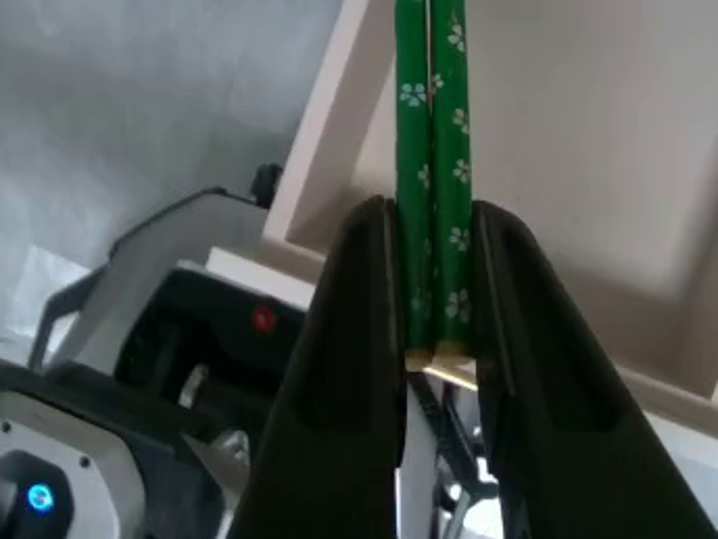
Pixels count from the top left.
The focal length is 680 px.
Prompt: What is the depth value of the point at (635,209), in centimeters?
Response: 56.1 cm

Prompt: What's the straight distance from the point at (635,209) over to the point at (566,237), in centimeters?
Response: 6.0 cm

Prompt: camera to the point at (499,5) distance pls
Measure in centimeters.
Response: 56.7 cm

Prompt: Can you tell how far the point at (566,237) is from the camera, in centimeters?
Response: 57.7 cm

Prompt: Let me know how far beyond the point at (702,341) the point at (524,26) sits along the viewing direction. Measure in centimeters.
Response: 7.9 cm

Prompt: What's the distance from my viewpoint to the point at (652,301), in centimeters?
Response: 56.6 cm

